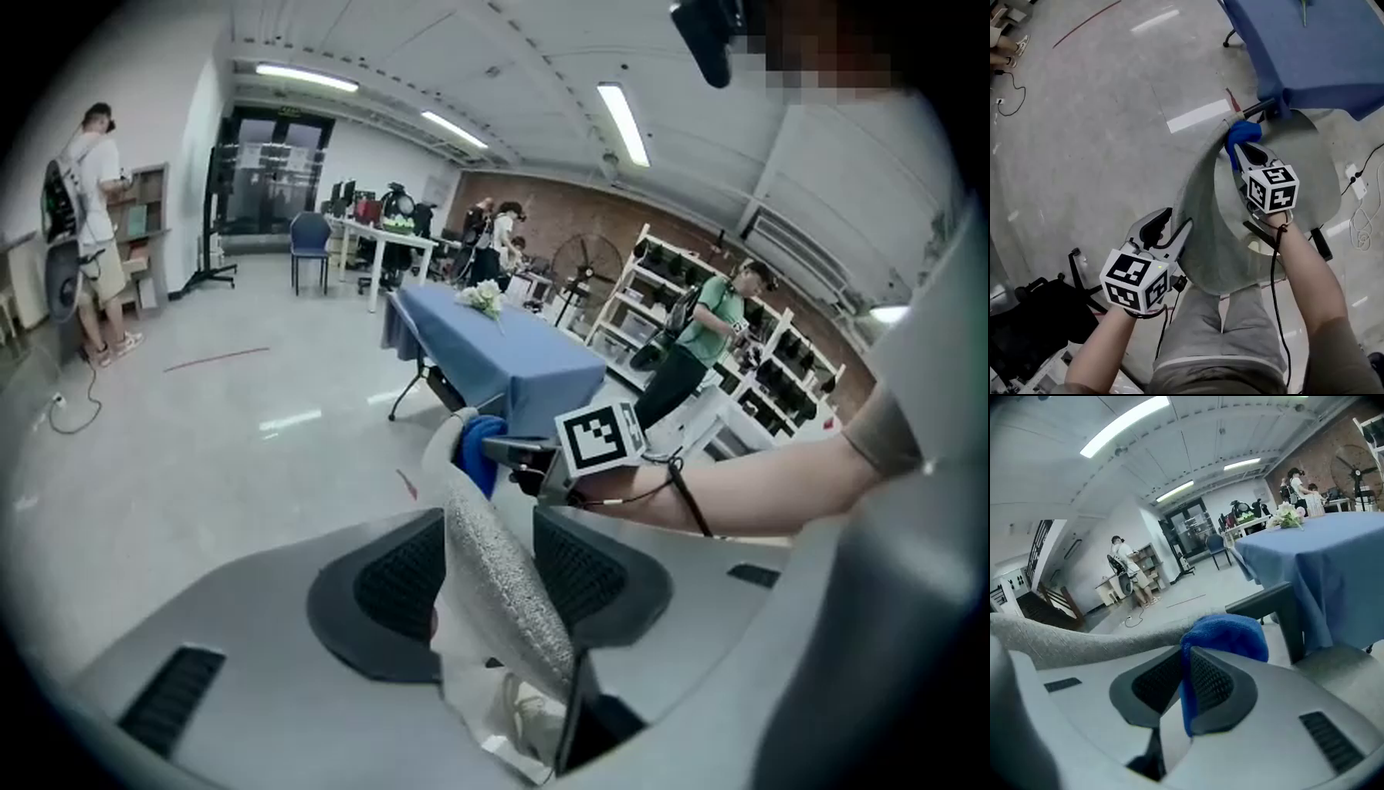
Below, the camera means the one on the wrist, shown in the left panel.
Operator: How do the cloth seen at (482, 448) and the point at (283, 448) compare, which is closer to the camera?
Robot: cloth seen at (482, 448)
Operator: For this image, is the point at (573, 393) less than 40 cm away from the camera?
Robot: No
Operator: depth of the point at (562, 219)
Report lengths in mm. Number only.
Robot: 3367
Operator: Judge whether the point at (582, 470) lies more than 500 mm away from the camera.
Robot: No
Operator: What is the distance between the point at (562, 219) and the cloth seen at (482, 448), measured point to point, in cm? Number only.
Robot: 455.5
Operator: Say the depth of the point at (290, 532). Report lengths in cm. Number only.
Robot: 56.1
